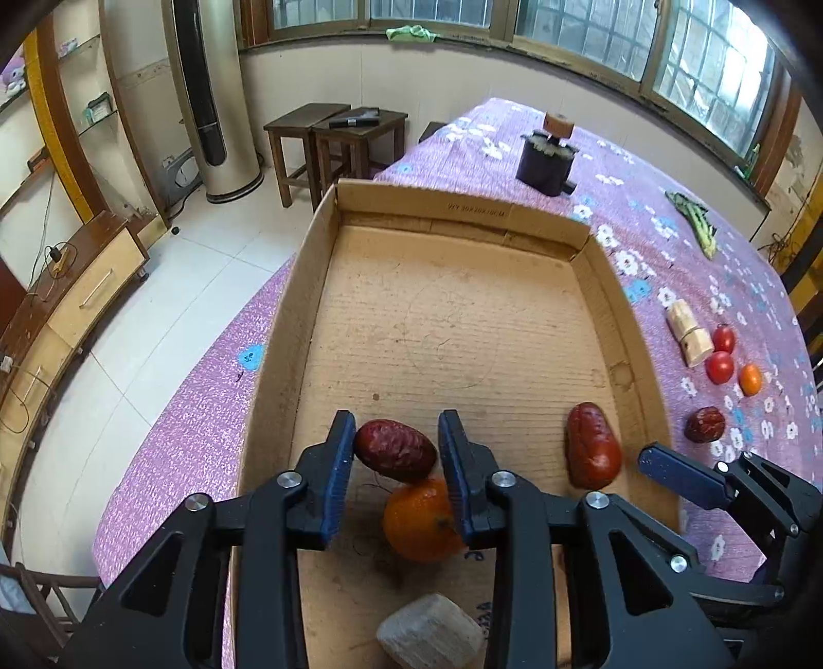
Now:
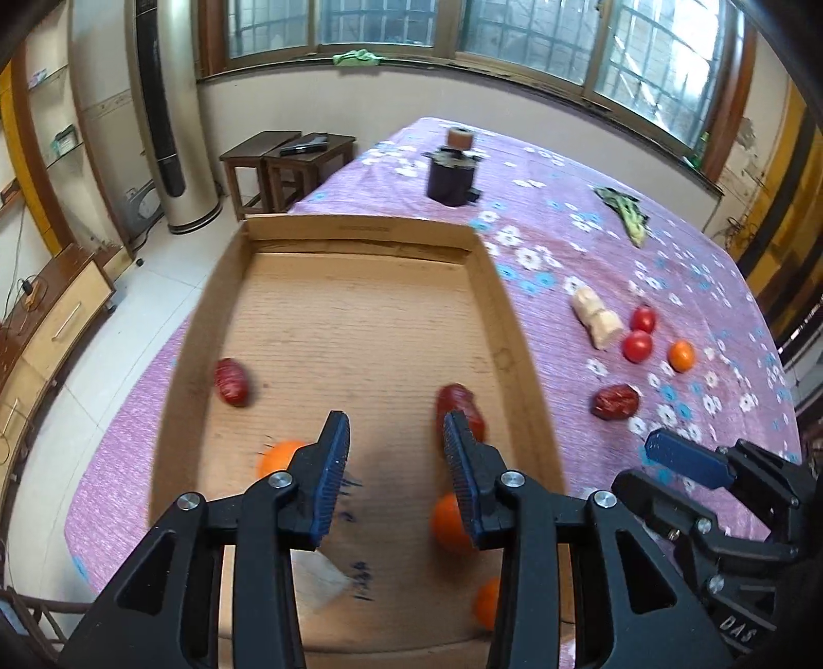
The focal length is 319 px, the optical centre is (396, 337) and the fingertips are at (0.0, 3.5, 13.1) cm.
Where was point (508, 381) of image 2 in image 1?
[626, 399]
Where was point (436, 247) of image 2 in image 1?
[547, 241]
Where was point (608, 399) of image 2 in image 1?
[703, 422]
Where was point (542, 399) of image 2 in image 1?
[666, 423]
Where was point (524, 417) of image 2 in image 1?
[644, 440]
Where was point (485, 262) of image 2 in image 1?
[601, 264]
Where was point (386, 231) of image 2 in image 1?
[499, 216]
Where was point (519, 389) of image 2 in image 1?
[640, 409]
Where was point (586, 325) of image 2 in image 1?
[680, 341]
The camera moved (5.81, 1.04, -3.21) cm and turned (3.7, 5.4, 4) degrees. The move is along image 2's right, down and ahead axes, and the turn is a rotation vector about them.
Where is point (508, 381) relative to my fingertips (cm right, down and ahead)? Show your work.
In image 1: (626, 399)
Lens distortion: too large to triangulate
Depth ≈ 20.1 cm
Right of the camera ≈ 7.5 cm
Down from the camera ≈ 2.9 cm
From the fingertips = (right, down, depth) - fingertips = (7.5, 2.9, 20.1) - (0.0, 3.5, 13.1) = (7.5, -0.6, 7.0) cm
Between the fingers? no
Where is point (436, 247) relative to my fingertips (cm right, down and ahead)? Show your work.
In image 1: (547, 241)
Lens distortion: too large to triangulate
Depth ≈ 27.1 cm
Right of the camera ≈ 3.5 cm
Down from the camera ≈ -7.9 cm
From the fingertips = (right, down, depth) - fingertips = (3.5, -7.9, 27.1) - (0.0, 3.5, 13.1) = (3.5, -11.4, 14.0) cm
Between the fingers? no
